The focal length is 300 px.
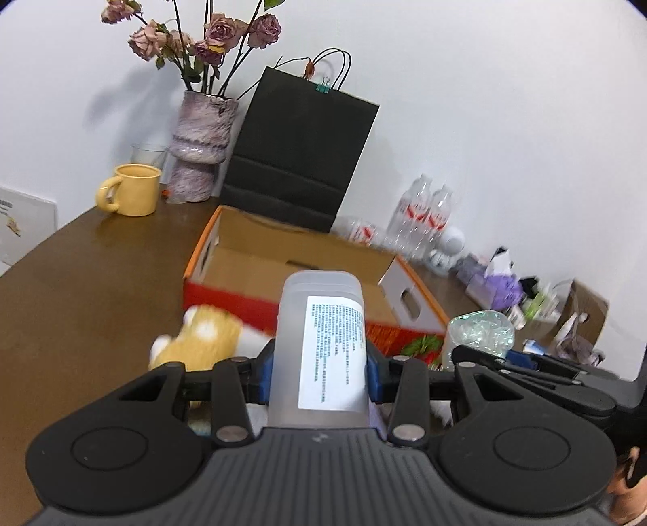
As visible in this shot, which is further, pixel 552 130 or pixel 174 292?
pixel 552 130

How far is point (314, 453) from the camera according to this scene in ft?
0.176

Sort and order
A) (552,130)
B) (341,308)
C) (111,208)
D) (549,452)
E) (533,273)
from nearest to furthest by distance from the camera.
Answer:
(549,452) < (341,308) < (111,208) < (552,130) < (533,273)

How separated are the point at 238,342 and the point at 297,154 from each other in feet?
1.478

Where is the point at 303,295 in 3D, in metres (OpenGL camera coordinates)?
(-0.008, -0.011, -0.138)

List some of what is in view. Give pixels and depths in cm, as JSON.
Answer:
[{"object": "white label", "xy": [322, 348], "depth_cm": 11.8}, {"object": "yellow mug", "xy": [134, 190], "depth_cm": 44.7}, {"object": "black paper bag", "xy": [299, 150], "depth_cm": 58.4}, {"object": "open red cardboard box", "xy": [283, 251], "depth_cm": 51.4}]

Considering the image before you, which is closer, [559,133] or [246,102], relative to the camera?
[246,102]

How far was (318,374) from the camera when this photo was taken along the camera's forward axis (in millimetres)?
110

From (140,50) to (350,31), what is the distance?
18.60 inches

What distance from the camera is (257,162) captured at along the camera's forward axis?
582 mm

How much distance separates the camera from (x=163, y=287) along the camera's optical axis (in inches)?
13.82

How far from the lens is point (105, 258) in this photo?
347 millimetres

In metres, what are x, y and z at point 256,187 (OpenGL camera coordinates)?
(-0.137, 0.176, -0.604)

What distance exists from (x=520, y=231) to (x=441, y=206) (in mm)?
360

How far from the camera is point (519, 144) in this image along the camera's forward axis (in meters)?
0.698

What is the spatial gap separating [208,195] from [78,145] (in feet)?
1.556

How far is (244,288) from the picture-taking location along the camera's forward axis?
41.7cm

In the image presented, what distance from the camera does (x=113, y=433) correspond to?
49mm
